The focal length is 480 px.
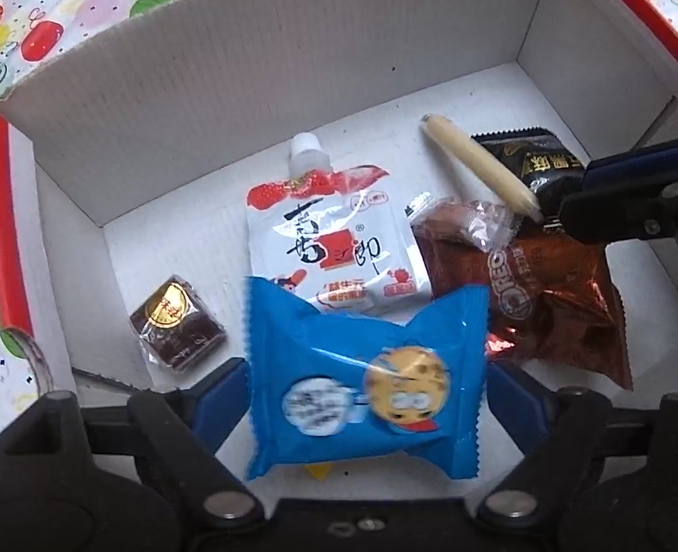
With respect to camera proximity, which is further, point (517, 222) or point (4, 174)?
point (517, 222)

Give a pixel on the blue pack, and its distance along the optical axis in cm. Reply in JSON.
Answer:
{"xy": [364, 383], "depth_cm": 13.8}

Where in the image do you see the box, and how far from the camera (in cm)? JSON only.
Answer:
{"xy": [280, 29], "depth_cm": 18.5}

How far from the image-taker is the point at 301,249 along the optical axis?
0.200 metres

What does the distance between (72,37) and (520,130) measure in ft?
1.060

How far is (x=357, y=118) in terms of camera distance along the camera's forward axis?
25.8cm

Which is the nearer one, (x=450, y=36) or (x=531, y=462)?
(x=531, y=462)

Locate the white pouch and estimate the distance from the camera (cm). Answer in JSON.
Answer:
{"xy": [335, 242], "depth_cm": 20.2}

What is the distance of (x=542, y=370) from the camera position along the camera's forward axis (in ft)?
0.692

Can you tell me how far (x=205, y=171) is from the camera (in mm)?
244

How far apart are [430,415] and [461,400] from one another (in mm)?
12

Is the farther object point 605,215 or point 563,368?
point 563,368

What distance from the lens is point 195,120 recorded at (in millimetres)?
210

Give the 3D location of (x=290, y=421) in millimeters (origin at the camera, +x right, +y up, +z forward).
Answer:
(-15, -44, 140)

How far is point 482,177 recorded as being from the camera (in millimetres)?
208

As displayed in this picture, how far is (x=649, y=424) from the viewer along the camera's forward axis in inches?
3.06

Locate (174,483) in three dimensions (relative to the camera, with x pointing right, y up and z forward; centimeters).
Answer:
(-2.6, -3.3, 6.7)

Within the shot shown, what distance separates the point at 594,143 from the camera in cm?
24.0

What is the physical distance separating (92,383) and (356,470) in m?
0.118

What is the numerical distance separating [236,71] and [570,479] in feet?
0.645
